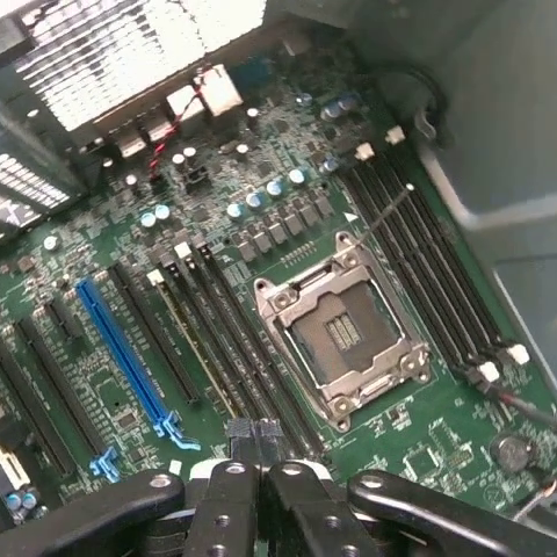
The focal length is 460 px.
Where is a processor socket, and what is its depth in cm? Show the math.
Position in the image: (339, 322)
Edge pixels: (307, 269), (379, 395)
Size in pixels = √((379 − 307)² + (395 − 269)²) = 145 px
Real size ≈ 8.4 cm
Depth = focal length × real size ÷ size in pixels = 460 × 8.4 ÷ 145 = 26.6 cm
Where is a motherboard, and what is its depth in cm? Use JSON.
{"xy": [272, 266], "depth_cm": 26.8}
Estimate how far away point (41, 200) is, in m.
0.233
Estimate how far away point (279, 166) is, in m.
0.269
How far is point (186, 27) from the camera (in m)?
0.198
